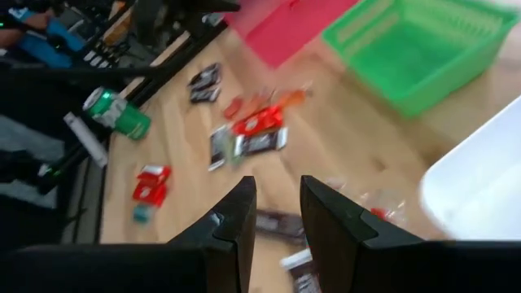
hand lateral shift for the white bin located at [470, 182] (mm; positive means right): +156
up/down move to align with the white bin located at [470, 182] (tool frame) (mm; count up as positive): -45
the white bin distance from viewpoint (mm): 207
